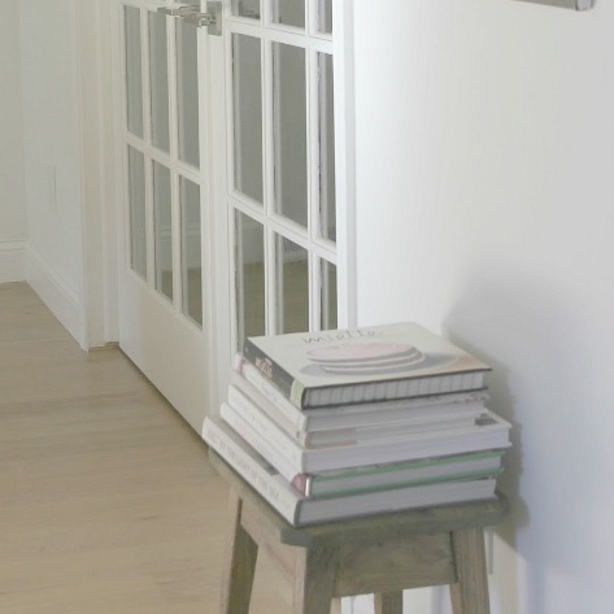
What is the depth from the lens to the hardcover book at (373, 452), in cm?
196.8
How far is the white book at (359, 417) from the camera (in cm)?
196.5
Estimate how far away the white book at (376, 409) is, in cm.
196.3
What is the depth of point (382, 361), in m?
1.982
